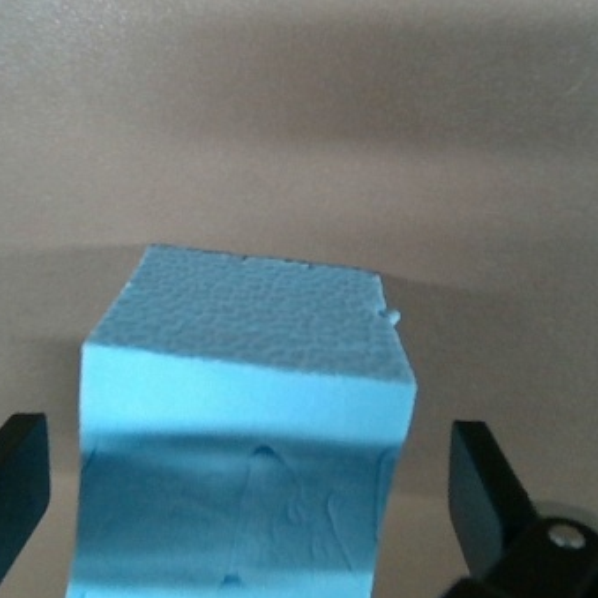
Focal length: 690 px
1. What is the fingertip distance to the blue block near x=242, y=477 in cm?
About 4.0cm
